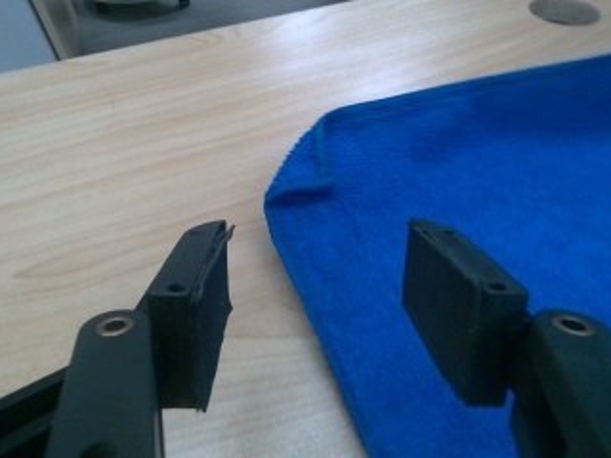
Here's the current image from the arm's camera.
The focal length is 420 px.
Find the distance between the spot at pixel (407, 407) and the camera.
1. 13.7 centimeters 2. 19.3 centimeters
1.
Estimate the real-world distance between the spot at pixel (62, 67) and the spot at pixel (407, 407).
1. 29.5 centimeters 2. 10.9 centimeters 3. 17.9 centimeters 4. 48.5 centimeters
1.
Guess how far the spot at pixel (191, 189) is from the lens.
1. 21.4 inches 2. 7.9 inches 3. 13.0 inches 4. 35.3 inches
2.
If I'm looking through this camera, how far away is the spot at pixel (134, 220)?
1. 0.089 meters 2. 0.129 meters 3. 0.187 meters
3.
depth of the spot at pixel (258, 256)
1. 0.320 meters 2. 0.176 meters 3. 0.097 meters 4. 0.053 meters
2.
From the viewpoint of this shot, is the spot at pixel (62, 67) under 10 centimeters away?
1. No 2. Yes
1.
